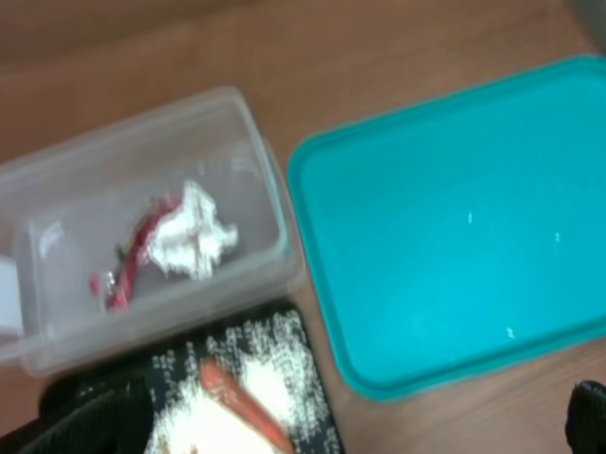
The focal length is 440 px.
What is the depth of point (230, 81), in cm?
55.1
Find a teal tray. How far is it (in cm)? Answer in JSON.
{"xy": [511, 233], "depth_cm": 46.4}
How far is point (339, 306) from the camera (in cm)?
45.7
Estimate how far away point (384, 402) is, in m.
0.424
